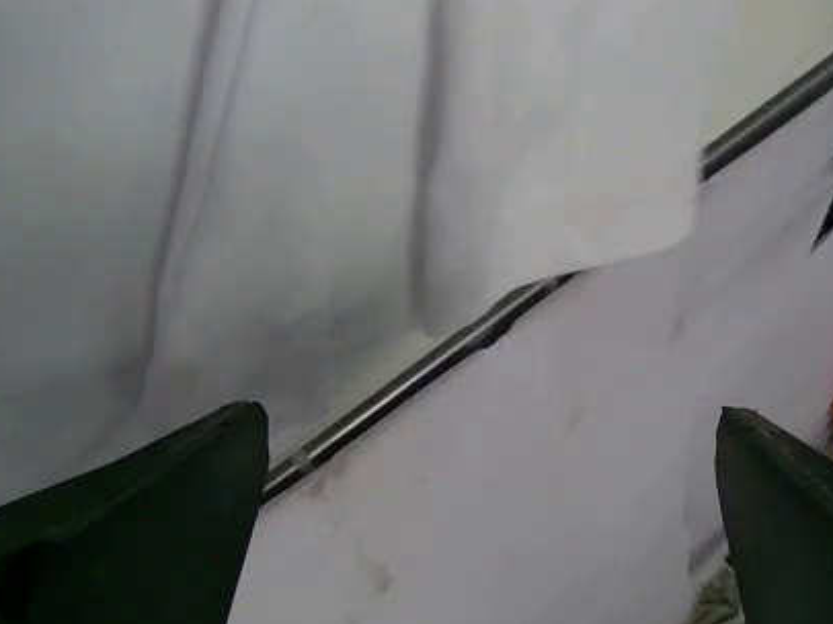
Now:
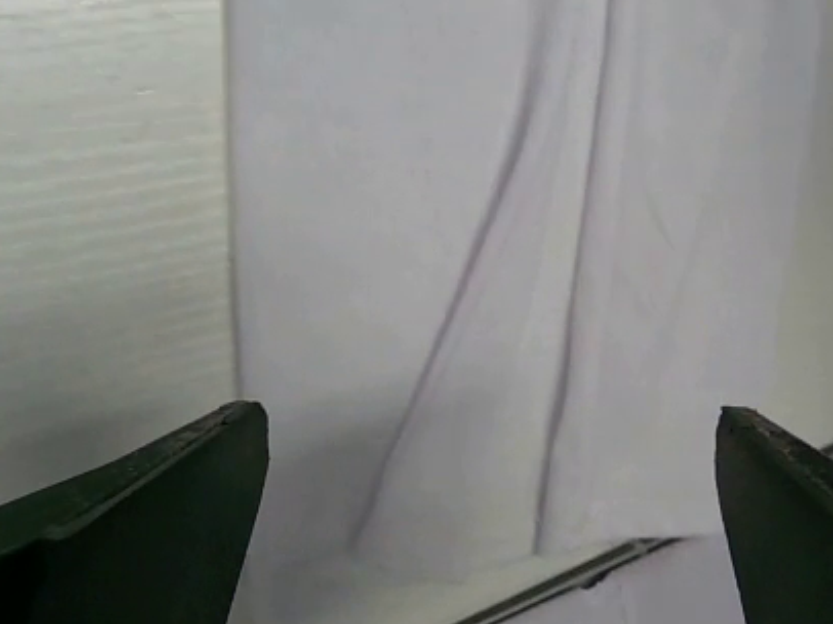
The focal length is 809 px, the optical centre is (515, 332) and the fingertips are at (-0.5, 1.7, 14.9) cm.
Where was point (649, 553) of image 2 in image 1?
[561, 283]
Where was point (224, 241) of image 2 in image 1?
out of view
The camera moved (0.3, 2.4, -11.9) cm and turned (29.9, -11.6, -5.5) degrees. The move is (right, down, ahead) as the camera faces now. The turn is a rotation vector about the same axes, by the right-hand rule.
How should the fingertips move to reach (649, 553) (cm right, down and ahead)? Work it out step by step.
Match in image 1: (561, 283)
Lens distortion: small
With the camera's turn undone = (561, 283) rotated by (-29.9, 11.6, 5.5) degrees = (732, 757)
Shift in y = 757 - 553 = 204 px
Pixels from centre = 757 - 332 = 425 px
Depth = (focal length * move down - pixels from centre * move ahead) / shift = (809 * 2.4 - 425 * (-11.9)) / 204 = (1941.6 - (-5057.5)) / 204 = 6999.1 / 204 = 34.3 cm
Right of the camera = (x - centre x) * depth / focal length = (649 - 515) * 34.3 / 809 = 5.7 cm
Down from the camera = (y - centre y) * depth / focal length = (553 - 332) * 34.3 / 809 = 9.4 cm
From the fingertips = (right, down, depth) - fingertips = (5.7, 9.4, 34.3) - (-0.5, 1.7, 14.9) = (6.2, 7.7, 19.4) cm
Is that point where the fingertips would close? no
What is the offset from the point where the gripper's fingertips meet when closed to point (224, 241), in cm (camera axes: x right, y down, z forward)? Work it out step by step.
Match in image 1: out of view, so can't triangulate
Depth by eye ≈ 22.9 cm
Right of the camera = (x - centre x) * depth / focal length = (224 - 515) * 22.9 / 809 = -8.2 cm
Down from the camera = (y - centre y) * depth / focal length = (241 - 332) * 22.9 / 809 = -2.6 cm
From the fingertips = (right, down, depth) - fingertips = (-8.2, -2.6, 22.9) - (-0.5, 1.7, 14.9) = (-7.7, -4.3, 8.0) cm
Is that point where the fingertips would close? no
